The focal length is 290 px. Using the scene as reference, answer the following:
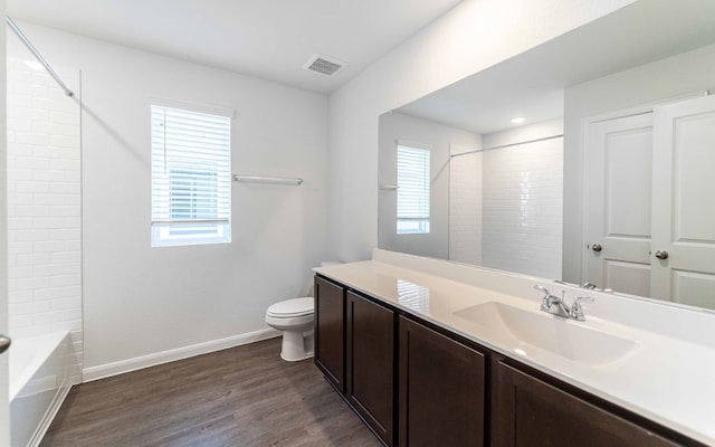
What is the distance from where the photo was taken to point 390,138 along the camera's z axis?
238 cm

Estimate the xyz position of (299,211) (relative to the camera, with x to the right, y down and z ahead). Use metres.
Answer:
(-0.62, -0.13, 3.09)

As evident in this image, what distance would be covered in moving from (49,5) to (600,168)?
326cm

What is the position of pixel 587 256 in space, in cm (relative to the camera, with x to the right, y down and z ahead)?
(106, 15, 133)

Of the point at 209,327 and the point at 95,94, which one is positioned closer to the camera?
the point at 95,94

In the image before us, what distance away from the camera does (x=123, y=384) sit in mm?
2148

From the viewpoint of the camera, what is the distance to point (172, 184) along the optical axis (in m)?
2.48

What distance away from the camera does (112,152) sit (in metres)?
2.25

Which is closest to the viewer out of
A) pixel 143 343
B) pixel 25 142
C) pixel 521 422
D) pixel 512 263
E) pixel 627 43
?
pixel 521 422

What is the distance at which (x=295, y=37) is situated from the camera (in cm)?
216

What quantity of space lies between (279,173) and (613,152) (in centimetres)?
256

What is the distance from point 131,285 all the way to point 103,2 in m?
1.97

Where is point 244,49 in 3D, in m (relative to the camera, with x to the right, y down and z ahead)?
(-0.92, -1.41, 2.34)

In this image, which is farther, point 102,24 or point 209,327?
point 209,327

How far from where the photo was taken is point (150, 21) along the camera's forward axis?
1979mm

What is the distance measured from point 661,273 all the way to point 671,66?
0.78 metres

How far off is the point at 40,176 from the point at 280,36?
1.96 m

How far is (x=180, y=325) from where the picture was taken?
99.9 inches

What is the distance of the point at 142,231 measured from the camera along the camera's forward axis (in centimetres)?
237

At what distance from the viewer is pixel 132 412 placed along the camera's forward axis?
185 cm

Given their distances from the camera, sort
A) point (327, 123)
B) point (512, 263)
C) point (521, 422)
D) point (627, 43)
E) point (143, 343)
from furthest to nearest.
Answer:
1. point (327, 123)
2. point (143, 343)
3. point (512, 263)
4. point (627, 43)
5. point (521, 422)

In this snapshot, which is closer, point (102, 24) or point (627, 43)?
point (627, 43)

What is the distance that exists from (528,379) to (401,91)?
2.02m
